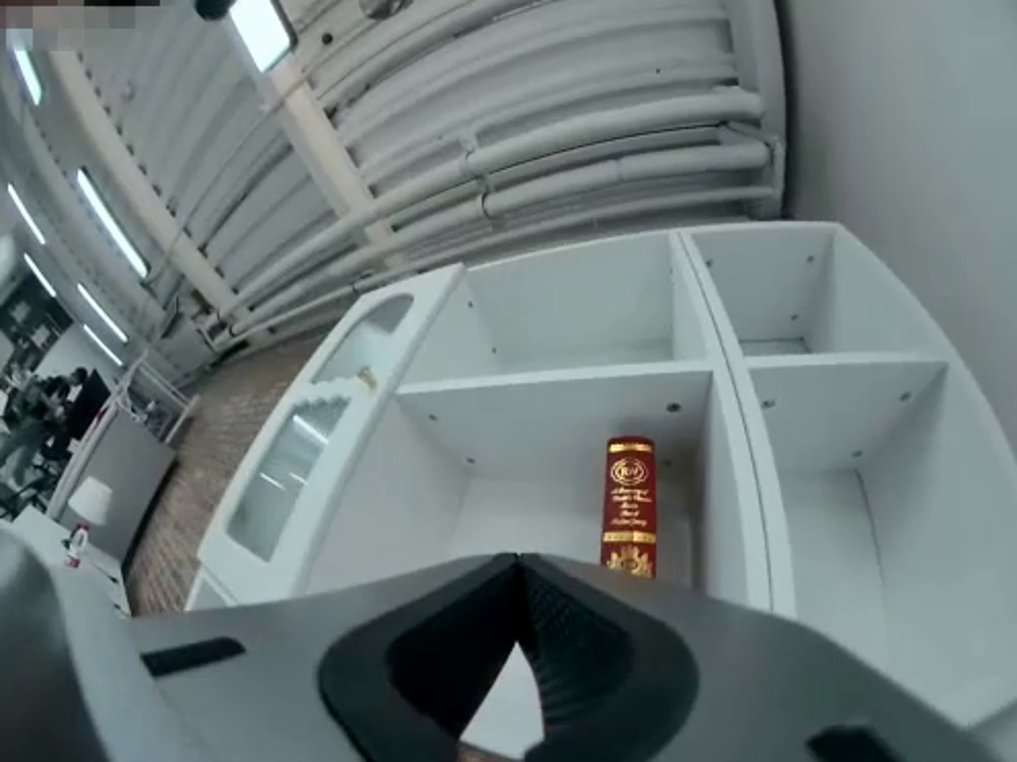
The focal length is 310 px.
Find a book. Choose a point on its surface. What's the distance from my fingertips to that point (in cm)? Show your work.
Where the fingertips would meet: pixel (494, 554), depth ≈ 10.7 cm
Book: pixel (628, 506), depth ≈ 27.3 cm
Ahead = object depth − fingertip depth = 27.3 − 10.7 = 16.6 cm
Right of the fingertips ≈ 11.4 cm
Down from the fingertips ≈ 3.9 cm
Total distance = √(ahead² + right² + down²) = √(16.6² + 11.4² + 3.9²) = 20.5 cm
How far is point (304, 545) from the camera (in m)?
0.27
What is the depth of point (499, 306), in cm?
60.6
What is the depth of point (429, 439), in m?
0.46
